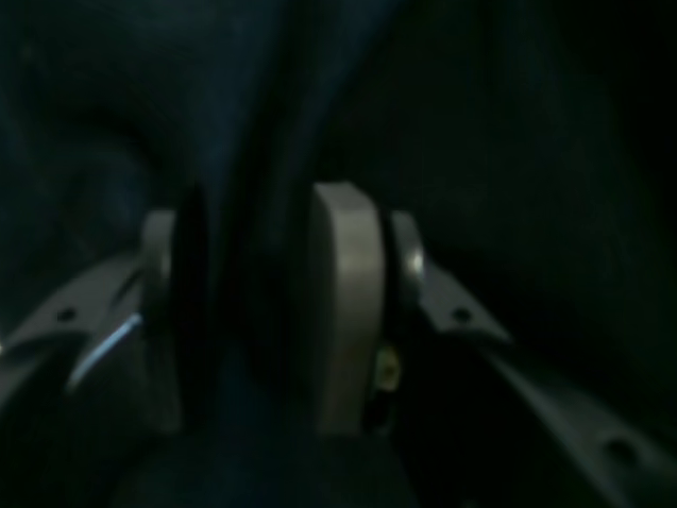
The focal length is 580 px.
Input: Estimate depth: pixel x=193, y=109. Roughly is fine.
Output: approx. 12 cm
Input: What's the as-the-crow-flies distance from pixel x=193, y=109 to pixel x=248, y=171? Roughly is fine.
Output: approx. 2 cm
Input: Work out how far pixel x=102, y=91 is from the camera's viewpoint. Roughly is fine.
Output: approx. 12 cm
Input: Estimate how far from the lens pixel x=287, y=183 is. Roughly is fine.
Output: approx. 13 cm
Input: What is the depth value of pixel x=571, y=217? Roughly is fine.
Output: approx. 14 cm
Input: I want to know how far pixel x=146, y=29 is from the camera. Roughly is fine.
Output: approx. 12 cm
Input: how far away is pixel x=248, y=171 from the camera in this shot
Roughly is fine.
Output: approx. 13 cm
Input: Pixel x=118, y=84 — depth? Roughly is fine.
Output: approx. 12 cm
